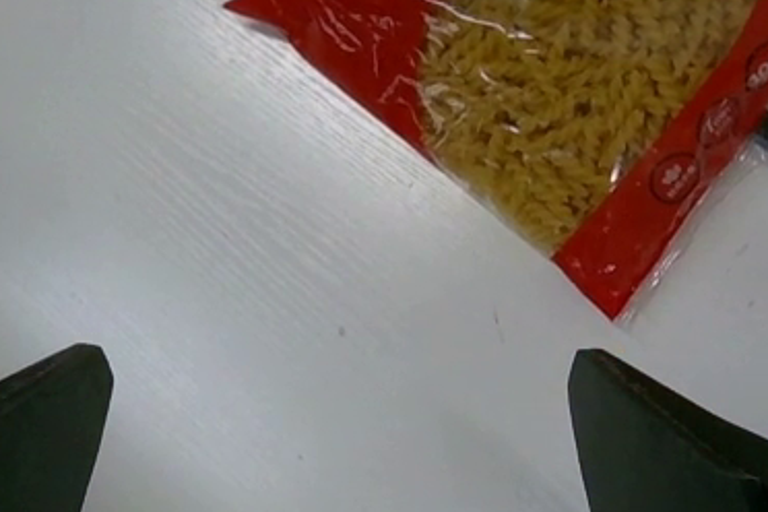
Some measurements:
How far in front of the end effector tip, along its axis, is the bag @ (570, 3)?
202 mm
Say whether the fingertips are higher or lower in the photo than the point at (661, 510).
higher
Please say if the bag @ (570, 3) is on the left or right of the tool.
right
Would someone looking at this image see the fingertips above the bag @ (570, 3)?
no
